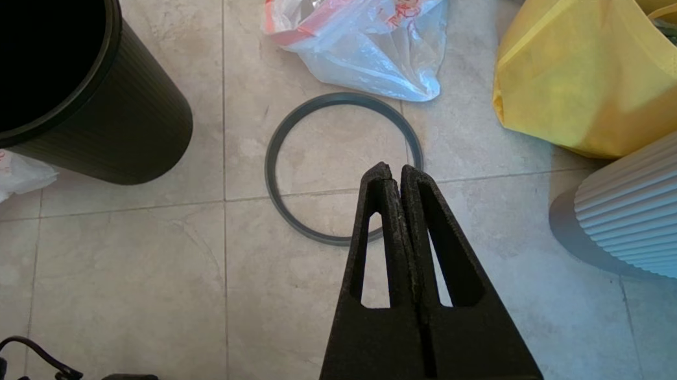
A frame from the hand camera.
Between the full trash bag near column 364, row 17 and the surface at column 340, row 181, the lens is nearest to the full trash bag near column 364, row 17.
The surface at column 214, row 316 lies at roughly 645 millimetres from the camera.
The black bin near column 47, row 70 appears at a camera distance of 641 millimetres.
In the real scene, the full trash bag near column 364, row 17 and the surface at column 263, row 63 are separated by 228 millimetres, point to point.
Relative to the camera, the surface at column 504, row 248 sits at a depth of 636 millimetres.
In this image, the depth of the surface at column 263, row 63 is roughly 732 millimetres.
